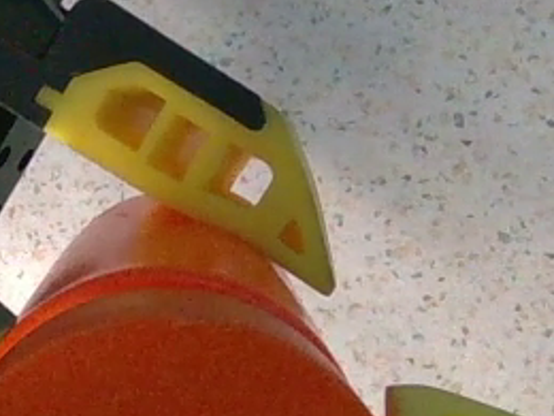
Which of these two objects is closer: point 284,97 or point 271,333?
point 271,333

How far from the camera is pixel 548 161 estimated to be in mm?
278

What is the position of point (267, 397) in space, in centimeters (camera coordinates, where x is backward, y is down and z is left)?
(-7.7, 1.7, 0.1)

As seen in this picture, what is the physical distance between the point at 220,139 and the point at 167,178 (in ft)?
0.038

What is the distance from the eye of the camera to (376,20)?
0.290 m

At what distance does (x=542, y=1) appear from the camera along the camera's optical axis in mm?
276

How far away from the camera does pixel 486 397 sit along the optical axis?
0.287 m

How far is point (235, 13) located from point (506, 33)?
9.3 centimetres

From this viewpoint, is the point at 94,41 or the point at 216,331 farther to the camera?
the point at 94,41

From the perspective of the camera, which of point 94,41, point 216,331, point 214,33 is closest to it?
point 216,331

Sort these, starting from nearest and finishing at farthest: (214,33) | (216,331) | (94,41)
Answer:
1. (216,331)
2. (94,41)
3. (214,33)

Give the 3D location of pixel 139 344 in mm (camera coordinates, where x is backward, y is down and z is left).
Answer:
(-77, 12, 13)

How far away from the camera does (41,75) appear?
5.47 inches

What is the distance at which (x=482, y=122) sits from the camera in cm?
28.3

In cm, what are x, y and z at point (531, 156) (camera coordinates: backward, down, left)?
(-28.0, -1.7, -8.0)

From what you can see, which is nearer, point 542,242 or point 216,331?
point 216,331

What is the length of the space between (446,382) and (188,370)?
226 millimetres

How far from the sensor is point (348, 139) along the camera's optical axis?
0.294 m

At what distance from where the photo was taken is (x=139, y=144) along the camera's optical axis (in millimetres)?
147

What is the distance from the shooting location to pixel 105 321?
0.078m

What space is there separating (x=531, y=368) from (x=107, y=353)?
0.230m

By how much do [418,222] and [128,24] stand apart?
169 millimetres
